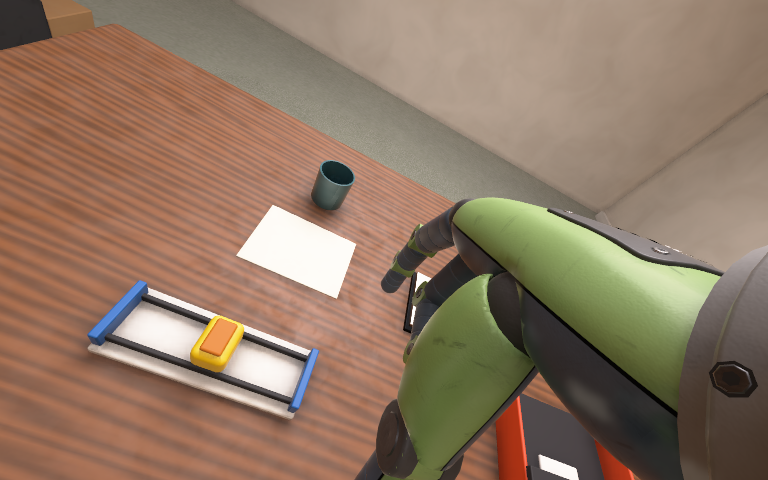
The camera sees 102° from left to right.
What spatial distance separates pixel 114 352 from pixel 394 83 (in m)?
3.17

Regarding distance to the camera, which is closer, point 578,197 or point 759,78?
point 759,78

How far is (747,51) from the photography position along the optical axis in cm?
238.4

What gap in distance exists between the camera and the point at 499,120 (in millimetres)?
3072

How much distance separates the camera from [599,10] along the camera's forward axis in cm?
238.0

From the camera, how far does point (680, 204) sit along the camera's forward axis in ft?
9.12

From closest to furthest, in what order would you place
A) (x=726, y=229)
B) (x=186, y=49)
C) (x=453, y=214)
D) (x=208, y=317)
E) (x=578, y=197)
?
(x=453, y=214) < (x=208, y=317) < (x=186, y=49) < (x=726, y=229) < (x=578, y=197)

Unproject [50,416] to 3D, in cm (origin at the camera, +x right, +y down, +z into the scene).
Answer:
(-32.1, 17.0, 29.8)

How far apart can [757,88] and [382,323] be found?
3.90 meters

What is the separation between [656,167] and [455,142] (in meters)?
2.04

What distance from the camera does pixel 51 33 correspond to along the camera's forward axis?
145.3 centimetres

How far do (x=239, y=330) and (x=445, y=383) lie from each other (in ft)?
1.15

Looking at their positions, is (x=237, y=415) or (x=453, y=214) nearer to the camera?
(x=453, y=214)

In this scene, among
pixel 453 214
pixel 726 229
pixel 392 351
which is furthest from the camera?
pixel 726 229

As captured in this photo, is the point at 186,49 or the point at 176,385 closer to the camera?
the point at 176,385

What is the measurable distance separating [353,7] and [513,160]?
2.12 metres

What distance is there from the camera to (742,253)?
2.23 meters

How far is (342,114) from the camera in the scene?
2.43 meters

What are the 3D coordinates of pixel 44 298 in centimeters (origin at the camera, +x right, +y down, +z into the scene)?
(-38.2, 6.6, 34.9)

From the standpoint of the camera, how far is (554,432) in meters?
0.53

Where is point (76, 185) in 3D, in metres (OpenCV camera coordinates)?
(-0.436, -0.077, 0.440)

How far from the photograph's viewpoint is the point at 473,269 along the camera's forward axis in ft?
0.34

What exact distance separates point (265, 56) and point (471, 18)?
5.592 feet
